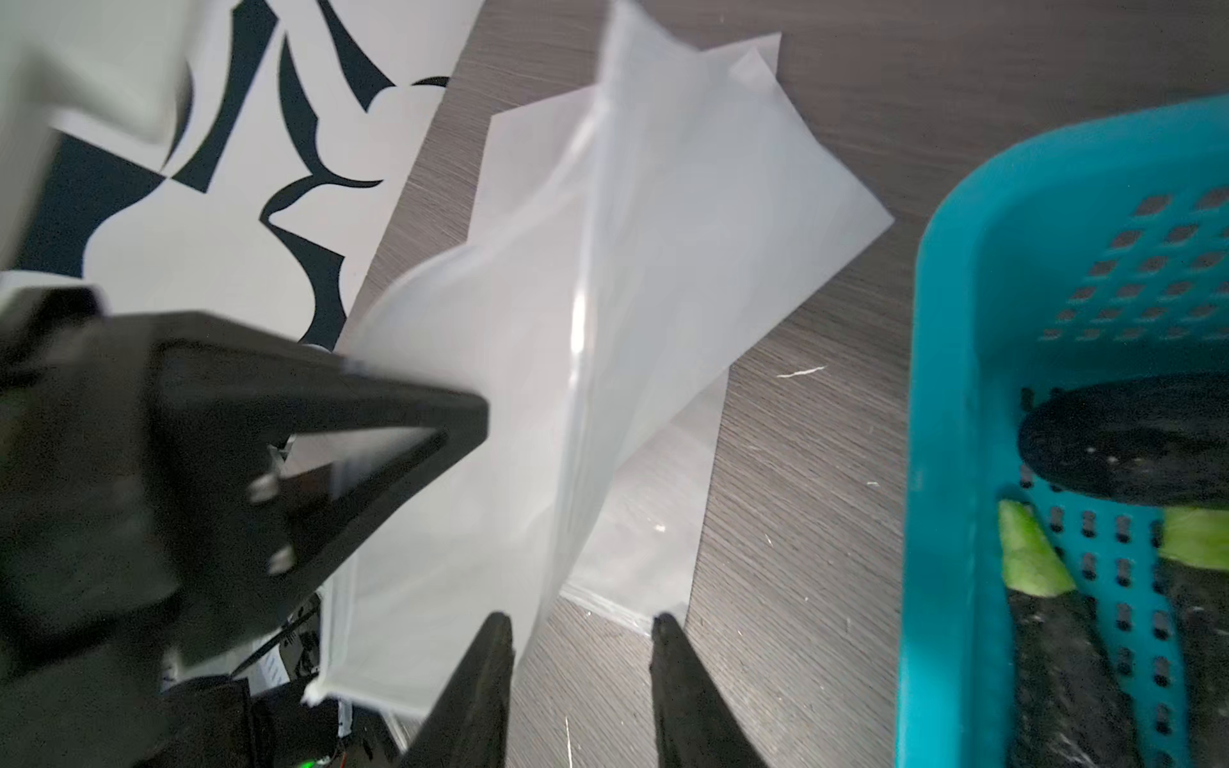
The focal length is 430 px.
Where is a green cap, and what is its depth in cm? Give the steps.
Location: (1034, 571)
Edge pixels: (1002, 566), (1046, 540)
Apparent size = √((1046 - 1002)² + (566 - 540)²) = 51 px
Physical size ≈ 1.9 cm
Distance = focal length × physical size / apparent size = 430 × 1.9 / 51 = 16.0 cm
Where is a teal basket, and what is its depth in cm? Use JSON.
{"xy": [1073, 265], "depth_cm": 13.5}
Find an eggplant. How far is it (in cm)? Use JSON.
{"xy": [1073, 705], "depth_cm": 14.3}
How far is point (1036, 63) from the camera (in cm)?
20.2
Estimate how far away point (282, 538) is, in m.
0.100
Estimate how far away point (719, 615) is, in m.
0.236
